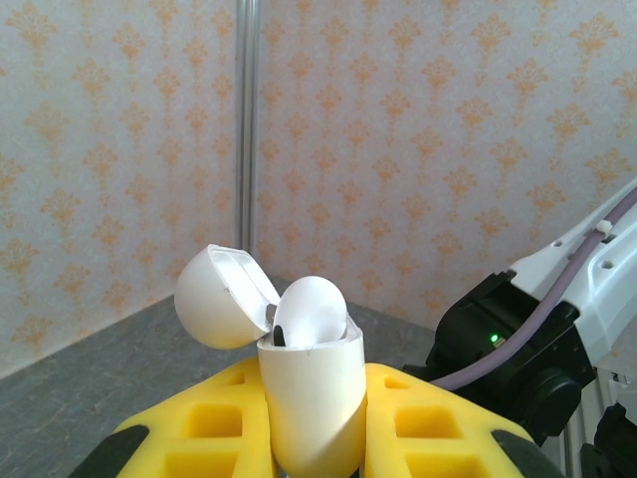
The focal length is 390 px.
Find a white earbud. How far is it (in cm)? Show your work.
Pixel: (311, 316)
Edge pixels: (276, 311), (346, 311)
Apparent size = 346 - 276 = 70 px
Physical size ≈ 1.4 cm
Depth = focal length * physical size / apparent size = 390 * 1.4 / 70 = 7.8 cm
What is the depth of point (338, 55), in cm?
76.0
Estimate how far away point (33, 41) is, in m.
0.518
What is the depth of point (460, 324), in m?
0.257
